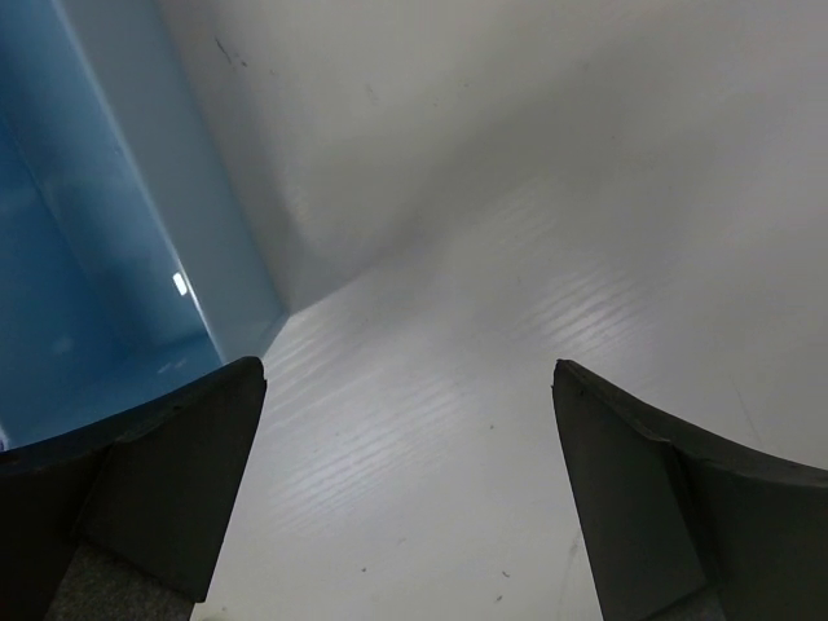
Question: For the light blue bin at (x=78, y=233), what's the left/right correction for the gripper? Answer in m. Count right as positive.
Answer: -0.128

Question: What forward advance puts the fingertips level with the light blue bin at (x=78, y=233)? Answer in m.
Answer: 0.064

